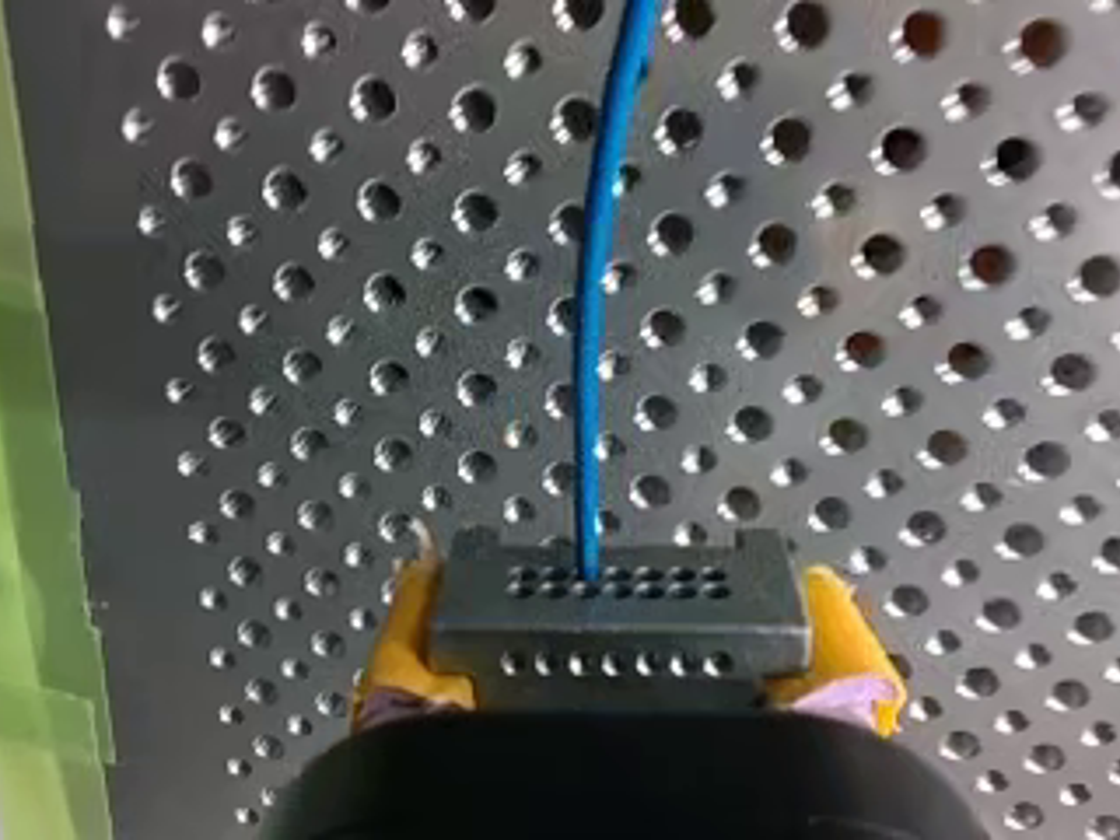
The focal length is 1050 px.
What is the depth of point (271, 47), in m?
0.20
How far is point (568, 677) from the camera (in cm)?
11.5
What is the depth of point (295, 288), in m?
0.23
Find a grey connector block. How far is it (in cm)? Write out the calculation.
Location: (663, 638)
Edges: (435, 619), (806, 619)
Apparent span = 806 − 435 = 371 px
Actual span ≈ 4.0 cm
Depth = focal length × actual span / apparent span = 1050 × 4.0 / 371 = 11.3 cm
